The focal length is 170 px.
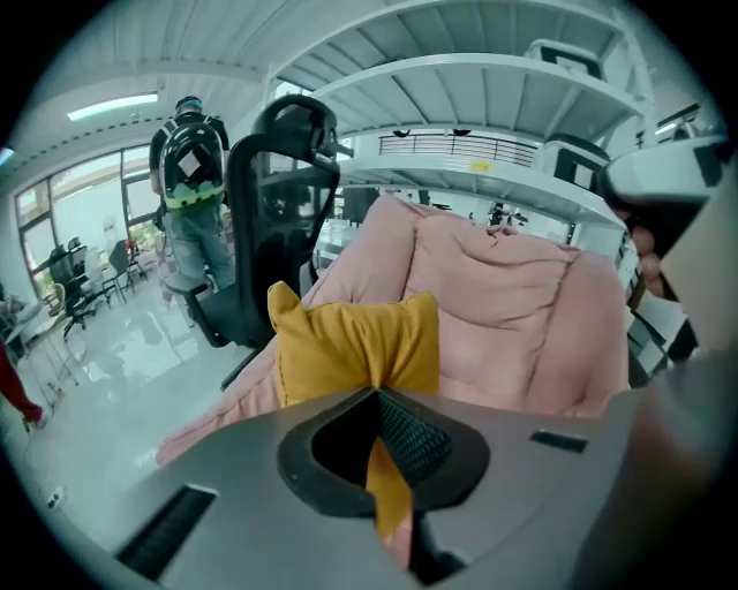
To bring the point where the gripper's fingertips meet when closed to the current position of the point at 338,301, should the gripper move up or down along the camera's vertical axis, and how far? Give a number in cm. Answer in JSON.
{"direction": "up", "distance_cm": 4.3}

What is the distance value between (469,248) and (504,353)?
241 millimetres

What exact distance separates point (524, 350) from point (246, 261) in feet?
2.287

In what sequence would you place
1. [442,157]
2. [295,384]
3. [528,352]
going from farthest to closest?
[442,157], [528,352], [295,384]

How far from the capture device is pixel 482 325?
350 mm

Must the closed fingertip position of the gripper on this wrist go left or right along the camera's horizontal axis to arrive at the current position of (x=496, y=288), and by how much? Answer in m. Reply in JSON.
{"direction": "right", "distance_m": 0.255}

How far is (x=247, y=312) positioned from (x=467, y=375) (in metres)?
0.628

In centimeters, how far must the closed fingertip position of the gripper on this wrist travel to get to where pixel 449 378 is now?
33.9

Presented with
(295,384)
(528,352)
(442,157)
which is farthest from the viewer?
(442,157)

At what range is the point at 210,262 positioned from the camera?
89.2 centimetres

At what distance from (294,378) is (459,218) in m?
0.453

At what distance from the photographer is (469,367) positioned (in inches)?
13.38

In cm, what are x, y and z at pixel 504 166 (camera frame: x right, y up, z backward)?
(39.2, 38.2, -36.3)

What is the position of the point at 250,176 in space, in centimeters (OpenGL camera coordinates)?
(-25.2, 25.0, -27.7)

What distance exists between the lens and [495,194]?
29.73 inches

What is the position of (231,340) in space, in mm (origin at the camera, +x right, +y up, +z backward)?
(-497, -159, -509)

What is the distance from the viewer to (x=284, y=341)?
11.3cm

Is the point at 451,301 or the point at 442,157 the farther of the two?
the point at 442,157

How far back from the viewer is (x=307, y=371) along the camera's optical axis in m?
0.112

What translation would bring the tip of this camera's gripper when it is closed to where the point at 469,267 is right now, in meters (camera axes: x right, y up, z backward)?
(0.206, 0.114, -0.234)

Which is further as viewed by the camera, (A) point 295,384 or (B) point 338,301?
(B) point 338,301

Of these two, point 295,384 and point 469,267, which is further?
point 469,267

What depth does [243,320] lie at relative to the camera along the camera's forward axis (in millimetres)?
483

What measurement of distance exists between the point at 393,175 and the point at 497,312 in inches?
33.29

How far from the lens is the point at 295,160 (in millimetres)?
356

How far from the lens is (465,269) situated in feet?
1.142

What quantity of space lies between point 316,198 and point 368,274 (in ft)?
1.232
